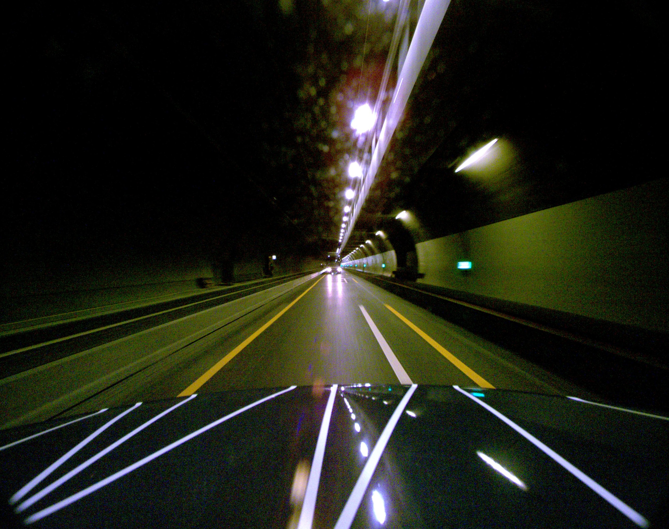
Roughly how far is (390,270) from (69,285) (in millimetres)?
25505

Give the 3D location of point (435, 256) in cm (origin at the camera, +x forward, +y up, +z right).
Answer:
(1537, 68, 652)

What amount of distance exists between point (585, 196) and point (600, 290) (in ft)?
7.56

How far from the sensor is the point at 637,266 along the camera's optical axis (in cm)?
504

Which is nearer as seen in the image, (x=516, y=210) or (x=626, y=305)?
(x=626, y=305)

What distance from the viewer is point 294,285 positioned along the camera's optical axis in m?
16.4

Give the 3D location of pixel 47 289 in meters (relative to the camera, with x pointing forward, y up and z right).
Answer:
(8.39, -0.82, -10.28)

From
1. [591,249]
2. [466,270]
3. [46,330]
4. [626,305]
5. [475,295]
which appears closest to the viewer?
[626,305]

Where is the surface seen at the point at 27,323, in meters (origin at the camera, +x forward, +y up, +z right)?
(7.45, -1.78, -9.78)

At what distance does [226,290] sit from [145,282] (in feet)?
16.2

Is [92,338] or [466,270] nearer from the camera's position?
[92,338]

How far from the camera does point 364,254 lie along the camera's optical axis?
1946 inches

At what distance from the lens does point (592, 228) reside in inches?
229

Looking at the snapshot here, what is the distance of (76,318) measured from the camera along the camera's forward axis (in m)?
8.16

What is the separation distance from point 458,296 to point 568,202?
18.6 feet

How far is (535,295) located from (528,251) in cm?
147

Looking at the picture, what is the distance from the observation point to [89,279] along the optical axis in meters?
9.83

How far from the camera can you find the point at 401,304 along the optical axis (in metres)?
9.62

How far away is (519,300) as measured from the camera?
815cm

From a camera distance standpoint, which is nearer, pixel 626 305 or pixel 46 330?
pixel 626 305

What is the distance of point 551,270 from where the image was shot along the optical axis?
7.07 m

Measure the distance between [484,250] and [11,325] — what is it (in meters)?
16.9

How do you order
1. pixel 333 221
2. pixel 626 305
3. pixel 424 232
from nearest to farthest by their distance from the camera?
pixel 626 305 → pixel 424 232 → pixel 333 221
